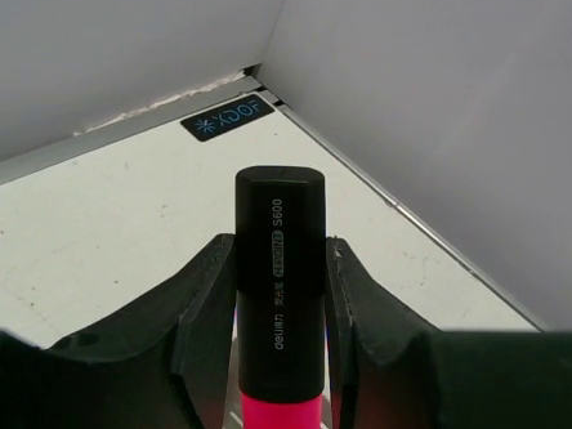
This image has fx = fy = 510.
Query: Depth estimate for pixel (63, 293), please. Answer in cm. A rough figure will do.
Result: ~35 centimeters
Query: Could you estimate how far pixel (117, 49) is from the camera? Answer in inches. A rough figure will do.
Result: ~17 inches
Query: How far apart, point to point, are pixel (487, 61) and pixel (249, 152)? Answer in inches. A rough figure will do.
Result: ~9 inches
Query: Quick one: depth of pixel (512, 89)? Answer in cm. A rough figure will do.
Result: ~44 centimeters
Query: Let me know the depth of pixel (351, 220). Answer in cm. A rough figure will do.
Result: ~48 centimeters
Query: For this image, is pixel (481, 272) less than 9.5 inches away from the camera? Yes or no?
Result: no
